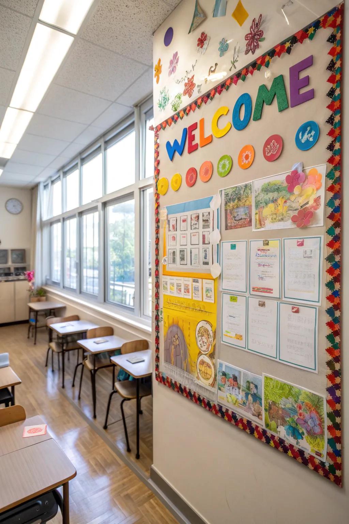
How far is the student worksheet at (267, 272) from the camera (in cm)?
133.8
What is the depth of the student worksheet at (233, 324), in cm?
149.1
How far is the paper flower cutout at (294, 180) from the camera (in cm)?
122.5
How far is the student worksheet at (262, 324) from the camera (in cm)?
134.8
